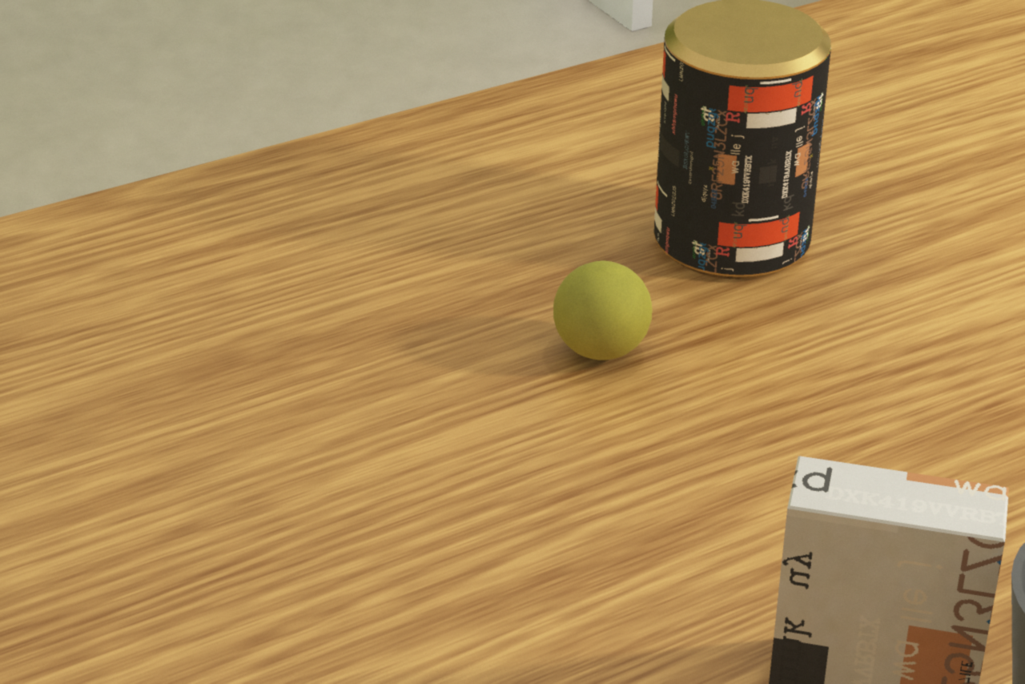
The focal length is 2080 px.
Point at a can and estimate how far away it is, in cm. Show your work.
Position in the image: (740, 137)
Edge pixels: (659, 134), (820, 143)
Apparent span = √((820 - 659)² + (143 - 134)²) = 161 px
Actual span ≈ 7.2 cm
Distance = focal length · actual span / apparent span = 2080 · 7.2 / 161 = 93.0 cm
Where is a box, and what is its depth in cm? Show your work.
Position in the image: (886, 577)
Edge pixels: (780, 569), (995, 592)
Apparent span = √((995 - 780)² + (592 - 569)²) = 216 px
Actual span ≈ 7.1 cm
Distance = focal length · actual span / apparent span = 2080 · 7.1 / 216 = 68.4 cm
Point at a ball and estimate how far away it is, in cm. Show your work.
Position in the image: (602, 310)
Edge pixels: (602, 261), (602, 360)
Apparent span = 360 - 261 = 99 px
Actual span ≈ 4.2 cm
Distance = focal length · actual span / apparent span = 2080 · 4.2 / 99 = 88.2 cm
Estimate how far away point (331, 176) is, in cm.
103.4
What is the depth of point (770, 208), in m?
0.935
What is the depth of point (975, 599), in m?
0.691
